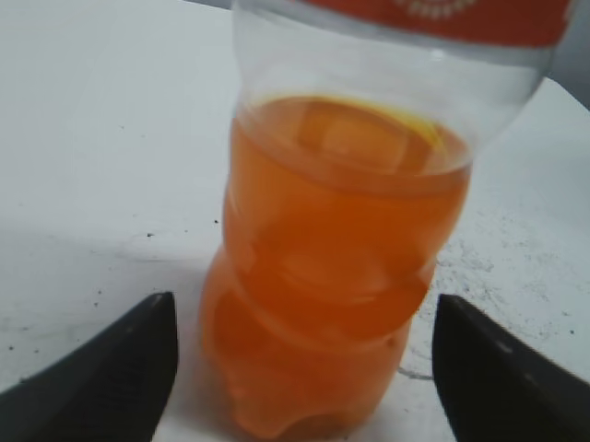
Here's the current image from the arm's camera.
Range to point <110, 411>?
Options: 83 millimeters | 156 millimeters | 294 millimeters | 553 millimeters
83 millimeters

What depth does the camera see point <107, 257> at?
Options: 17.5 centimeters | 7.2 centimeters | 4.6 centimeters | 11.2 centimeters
17.5 centimeters

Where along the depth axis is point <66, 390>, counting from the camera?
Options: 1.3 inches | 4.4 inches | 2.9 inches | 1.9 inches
2.9 inches

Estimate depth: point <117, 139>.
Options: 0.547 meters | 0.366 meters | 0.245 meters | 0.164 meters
0.245 meters

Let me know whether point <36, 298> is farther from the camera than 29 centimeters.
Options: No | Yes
No

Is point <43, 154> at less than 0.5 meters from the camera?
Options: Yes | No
Yes

